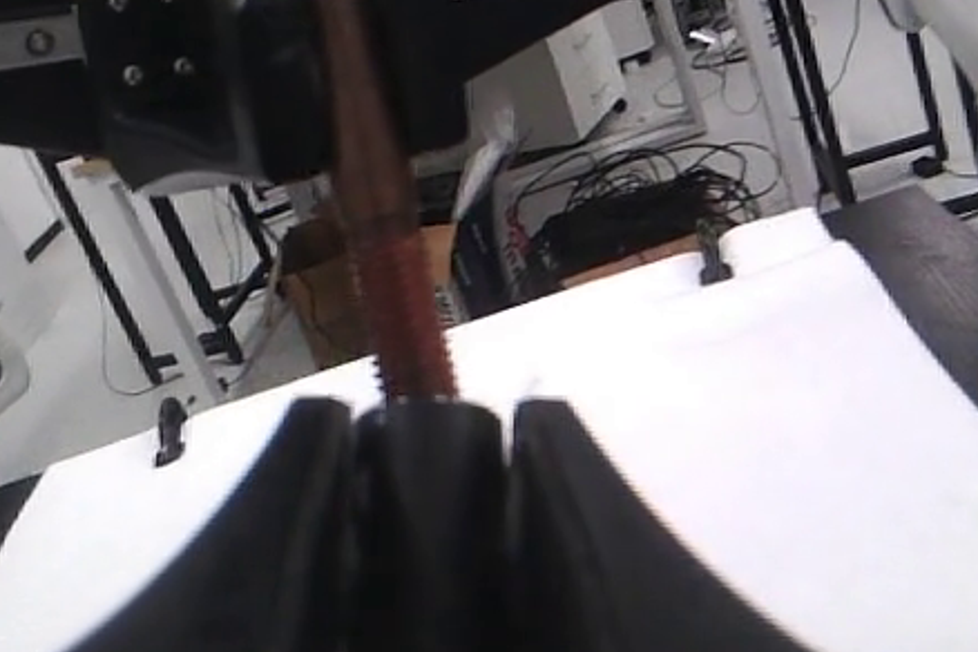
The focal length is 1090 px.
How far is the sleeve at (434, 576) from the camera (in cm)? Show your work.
Physical size ≈ 1.5 cm
Opposite edges: (356, 576), (507, 576)
Size in the image = 507 - 356 = 151 px
Depth = focal length * physical size / size in the image = 1090 * 1.5 / 151 = 10.8 cm
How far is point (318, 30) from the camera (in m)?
0.125
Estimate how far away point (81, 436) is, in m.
2.699
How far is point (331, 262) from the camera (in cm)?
238.5
